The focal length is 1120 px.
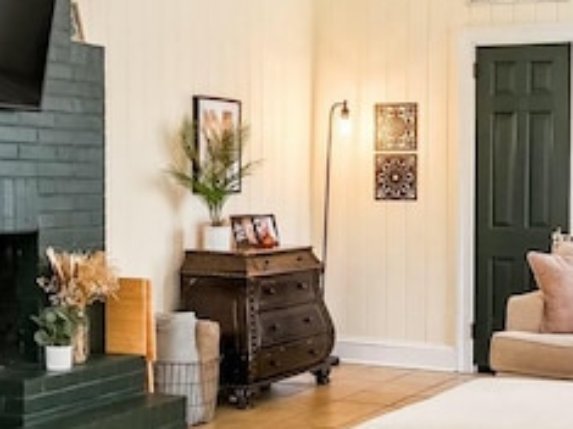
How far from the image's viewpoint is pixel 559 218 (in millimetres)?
6756

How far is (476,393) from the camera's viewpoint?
3888mm

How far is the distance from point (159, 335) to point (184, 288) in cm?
75

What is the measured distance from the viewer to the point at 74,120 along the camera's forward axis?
501 centimetres

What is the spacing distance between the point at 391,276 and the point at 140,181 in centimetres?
209

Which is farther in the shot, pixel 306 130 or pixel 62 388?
pixel 306 130

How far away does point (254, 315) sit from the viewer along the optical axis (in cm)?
595

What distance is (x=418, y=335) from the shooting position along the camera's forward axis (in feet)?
23.7

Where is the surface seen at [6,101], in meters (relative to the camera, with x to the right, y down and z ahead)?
(-1.08, -0.44, 4.57)

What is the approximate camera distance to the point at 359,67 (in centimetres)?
737

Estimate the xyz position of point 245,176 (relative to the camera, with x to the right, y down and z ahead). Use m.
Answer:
(-0.24, -0.22, 6.76)

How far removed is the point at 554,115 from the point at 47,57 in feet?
10.7

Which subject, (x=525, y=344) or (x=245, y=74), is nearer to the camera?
(x=525, y=344)

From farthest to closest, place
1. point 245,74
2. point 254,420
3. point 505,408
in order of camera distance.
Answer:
point 245,74 → point 254,420 → point 505,408

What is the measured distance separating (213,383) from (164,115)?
4.74 ft

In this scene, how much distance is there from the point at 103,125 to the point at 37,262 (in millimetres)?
735

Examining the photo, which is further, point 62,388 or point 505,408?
point 62,388

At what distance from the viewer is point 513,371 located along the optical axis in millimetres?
5328

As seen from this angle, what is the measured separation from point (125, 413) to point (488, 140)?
3.19 metres

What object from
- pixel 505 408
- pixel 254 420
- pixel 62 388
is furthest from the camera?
pixel 254 420

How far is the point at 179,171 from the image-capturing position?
6.14 m

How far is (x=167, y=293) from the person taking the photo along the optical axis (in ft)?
20.1

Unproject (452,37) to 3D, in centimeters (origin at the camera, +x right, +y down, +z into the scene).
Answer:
(105, -112, 707)
